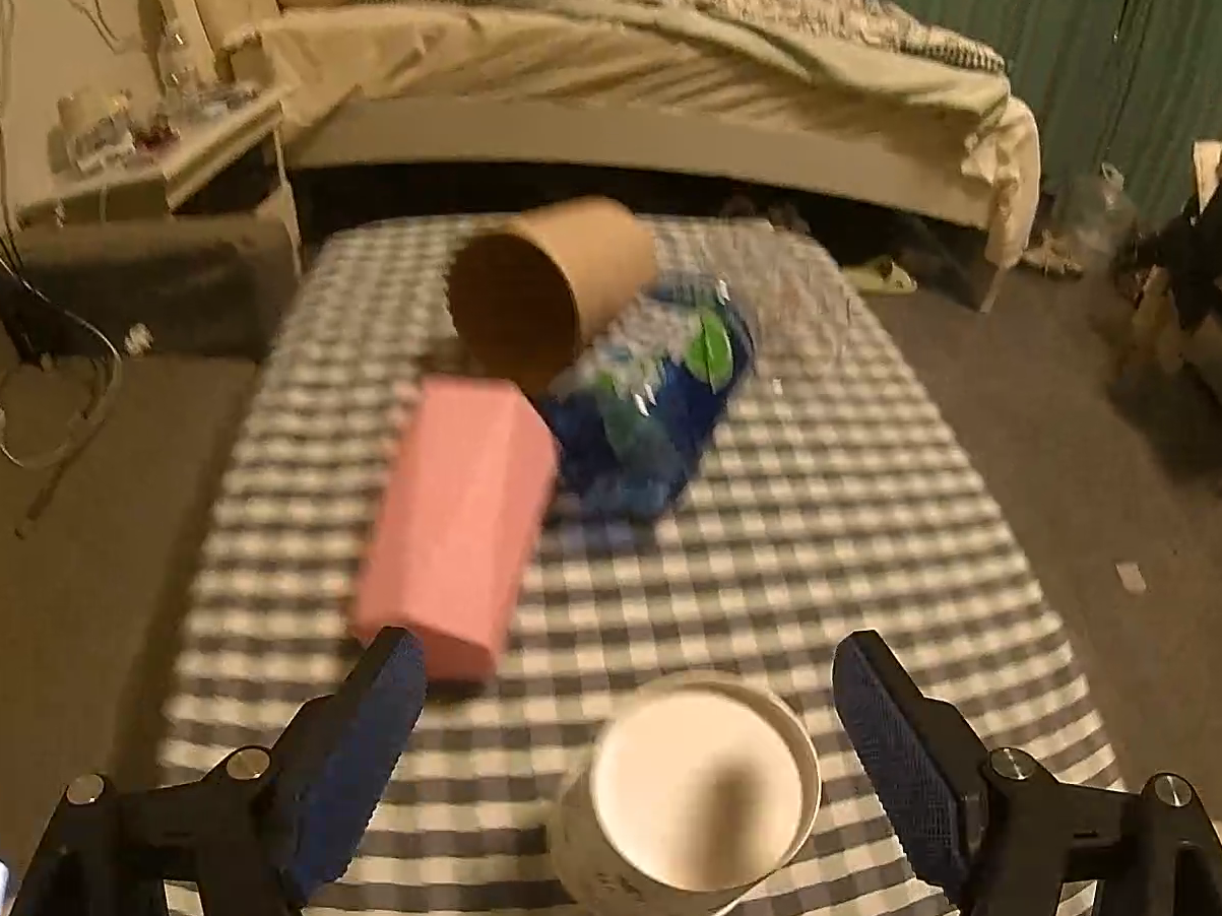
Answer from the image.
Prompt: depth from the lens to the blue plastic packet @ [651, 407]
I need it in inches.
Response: About 9.1 inches

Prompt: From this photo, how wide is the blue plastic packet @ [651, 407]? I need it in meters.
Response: About 0.061 meters

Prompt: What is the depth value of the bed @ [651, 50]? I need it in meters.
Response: About 1.077 meters

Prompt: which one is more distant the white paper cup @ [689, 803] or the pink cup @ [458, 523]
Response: The pink cup

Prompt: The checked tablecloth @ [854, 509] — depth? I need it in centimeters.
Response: About 29.3 centimeters

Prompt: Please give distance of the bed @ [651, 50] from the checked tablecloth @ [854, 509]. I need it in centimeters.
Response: About 118.4 centimeters

